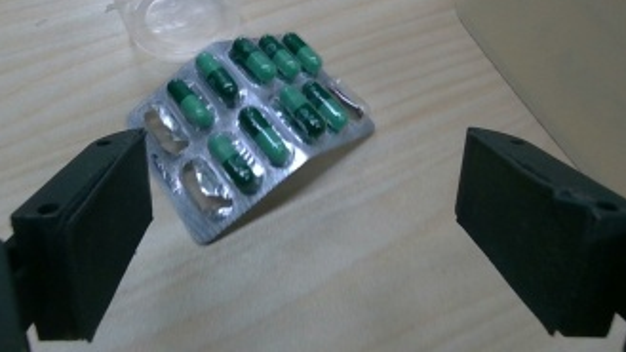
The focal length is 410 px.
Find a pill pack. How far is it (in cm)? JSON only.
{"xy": [250, 111], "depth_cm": 13.9}
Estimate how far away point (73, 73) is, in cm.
16.4
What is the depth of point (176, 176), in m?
0.140
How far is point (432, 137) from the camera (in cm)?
15.7
